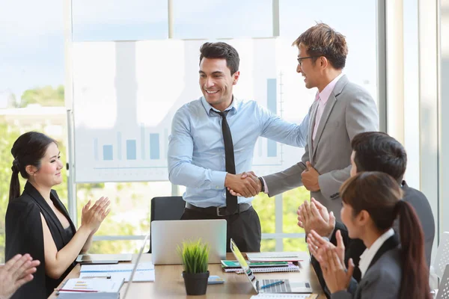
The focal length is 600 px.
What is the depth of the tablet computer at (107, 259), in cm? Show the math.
Edge pixels: (76, 259), (132, 258)
Real span across the line of sight: about 30.3 cm
Span in pixels = sqrt((132 - 76)^2 + (259 - 258)^2) = 56 px
Depth = focal length * real span / span in pixels = 600 * 30.3 / 56 = 324.6 cm
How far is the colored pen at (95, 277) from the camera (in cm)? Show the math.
Edge pixels: (79, 277), (111, 276)
Real span across the line of sight: about 15.2 cm
Span in pixels = sqrt((111 - 79)^2 + (277 - 276)^2) = 32 px
Depth = focal length * real span / span in pixels = 600 * 15.2 / 32 = 285.0 cm
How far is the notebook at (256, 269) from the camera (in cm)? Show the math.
Edge pixels: (223, 271), (299, 267)
Real span across the line of sight: about 37.3 cm
Span in pixels = sqrt((299 - 223)^2 + (271 - 267)^2) = 76 px
Depth = focal length * real span / span in pixels = 600 * 37.3 / 76 = 294.5 cm
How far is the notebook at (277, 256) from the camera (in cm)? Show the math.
Edge pixels: (246, 256), (308, 256)
Real span across the line of sight: about 33.1 cm
Span in pixels = 308 - 246 = 62 px
Depth = focal length * real span / span in pixels = 600 * 33.1 / 62 = 320.3 cm
